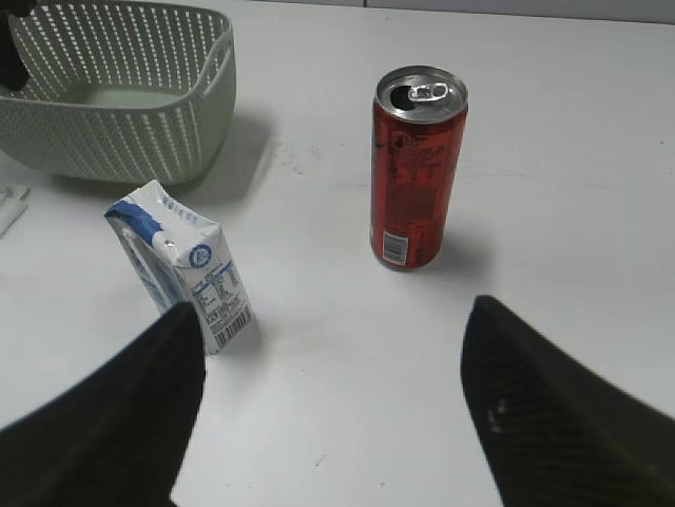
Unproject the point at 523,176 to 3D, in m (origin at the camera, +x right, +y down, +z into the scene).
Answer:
(0.161, -0.050, 0.455)

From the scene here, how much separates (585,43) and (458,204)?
29.1 cm

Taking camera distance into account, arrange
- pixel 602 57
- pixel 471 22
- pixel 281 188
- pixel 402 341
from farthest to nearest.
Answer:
pixel 471 22 → pixel 602 57 → pixel 281 188 → pixel 402 341

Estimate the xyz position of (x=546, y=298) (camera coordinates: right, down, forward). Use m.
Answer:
(0.149, 0.046, 0.376)

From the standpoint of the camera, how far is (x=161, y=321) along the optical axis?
10.5 centimetres

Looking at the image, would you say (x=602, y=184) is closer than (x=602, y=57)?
Yes

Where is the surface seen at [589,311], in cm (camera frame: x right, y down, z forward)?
(17.6, 5.4, 36.8)

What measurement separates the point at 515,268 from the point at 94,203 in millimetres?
359

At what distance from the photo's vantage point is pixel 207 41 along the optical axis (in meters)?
0.49

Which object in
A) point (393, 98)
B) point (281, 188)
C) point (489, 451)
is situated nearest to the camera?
point (489, 451)

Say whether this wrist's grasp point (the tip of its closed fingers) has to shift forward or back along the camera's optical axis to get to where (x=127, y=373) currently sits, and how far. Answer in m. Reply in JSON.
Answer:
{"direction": "back", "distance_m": 0.035}

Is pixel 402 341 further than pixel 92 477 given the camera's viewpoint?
Yes

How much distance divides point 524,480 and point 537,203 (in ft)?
1.23

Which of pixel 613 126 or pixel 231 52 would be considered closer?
pixel 231 52

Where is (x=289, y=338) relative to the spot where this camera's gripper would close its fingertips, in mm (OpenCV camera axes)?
(-34, 48, 244)

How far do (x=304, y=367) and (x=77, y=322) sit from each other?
0.565 feet

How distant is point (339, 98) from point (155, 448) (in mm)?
483

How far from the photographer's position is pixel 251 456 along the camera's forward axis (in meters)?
0.32

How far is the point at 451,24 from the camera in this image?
0.62 m

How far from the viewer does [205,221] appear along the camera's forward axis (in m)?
0.30

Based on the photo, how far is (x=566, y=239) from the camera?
0.41m

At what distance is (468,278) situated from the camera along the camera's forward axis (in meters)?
0.39

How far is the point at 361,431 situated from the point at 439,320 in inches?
3.77

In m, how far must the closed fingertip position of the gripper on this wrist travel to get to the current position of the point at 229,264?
0.21

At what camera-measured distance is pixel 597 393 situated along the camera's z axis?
0.08 m

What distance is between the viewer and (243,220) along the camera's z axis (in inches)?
17.23

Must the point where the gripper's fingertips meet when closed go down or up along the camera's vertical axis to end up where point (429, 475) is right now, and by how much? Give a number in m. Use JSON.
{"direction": "down", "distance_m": 0.115}
